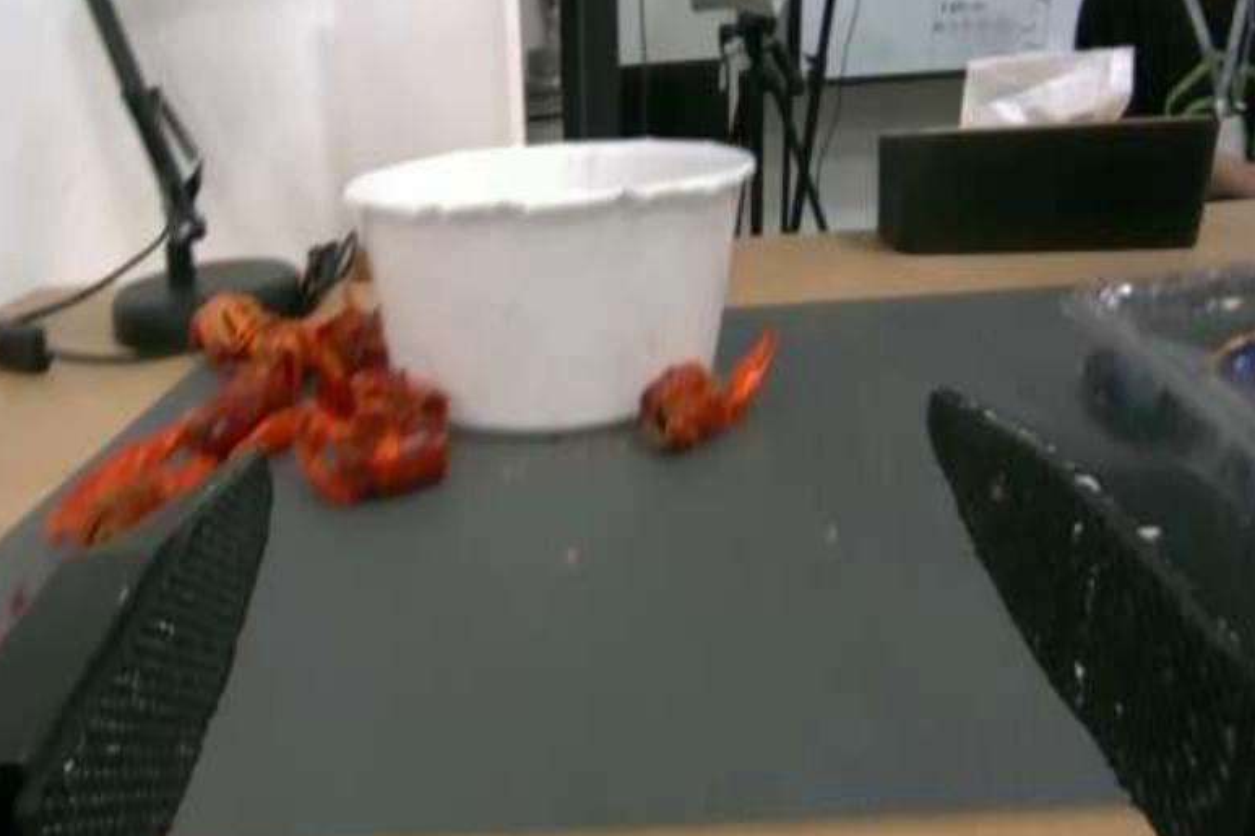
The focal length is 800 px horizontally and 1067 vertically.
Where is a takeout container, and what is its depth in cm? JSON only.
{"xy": [547, 276], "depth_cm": 35.7}
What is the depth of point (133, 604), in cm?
8.5
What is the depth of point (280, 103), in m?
0.740
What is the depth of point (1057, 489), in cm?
9.0
